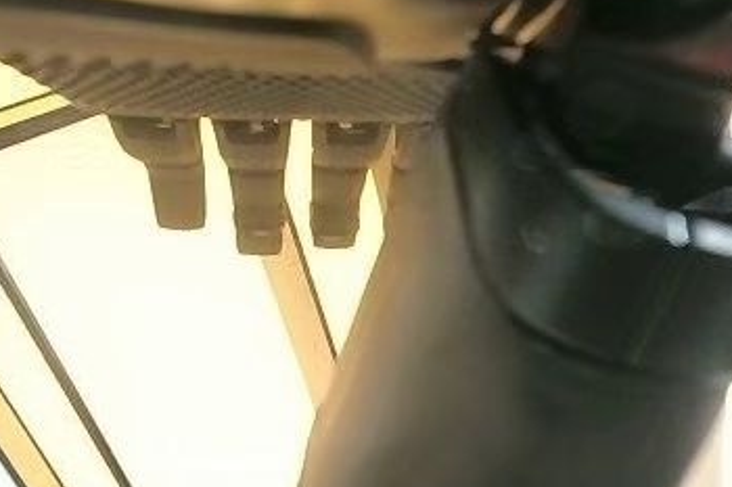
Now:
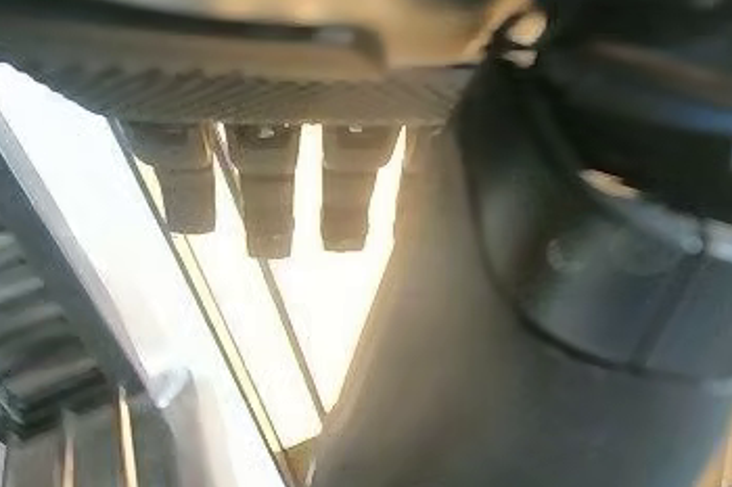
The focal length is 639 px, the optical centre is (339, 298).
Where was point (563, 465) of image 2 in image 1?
on the gripper
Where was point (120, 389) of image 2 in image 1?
out of view
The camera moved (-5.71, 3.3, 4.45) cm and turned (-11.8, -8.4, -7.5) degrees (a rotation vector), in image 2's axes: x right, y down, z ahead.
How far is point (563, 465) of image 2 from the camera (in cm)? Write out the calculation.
Same point in image 1: it moves with the camera, so can't triangulate
Depth by eye ≈ 6.0 cm
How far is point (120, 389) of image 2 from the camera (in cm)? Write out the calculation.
Same point in image 1: out of view, so can't triangulate
Depth by eye ≈ 38.5 cm
